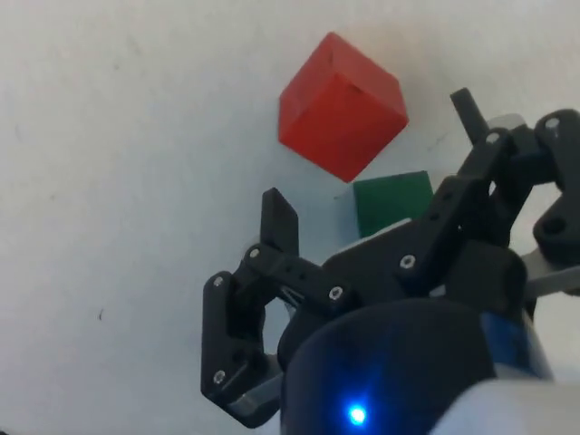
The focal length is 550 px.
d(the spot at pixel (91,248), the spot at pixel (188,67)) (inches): 7
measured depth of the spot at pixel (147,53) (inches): 12
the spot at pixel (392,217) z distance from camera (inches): 13
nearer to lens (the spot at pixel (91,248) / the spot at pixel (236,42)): spot at pixel (236,42)
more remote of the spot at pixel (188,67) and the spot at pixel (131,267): spot at pixel (131,267)
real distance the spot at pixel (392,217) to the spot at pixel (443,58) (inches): 4
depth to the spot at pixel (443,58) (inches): 12
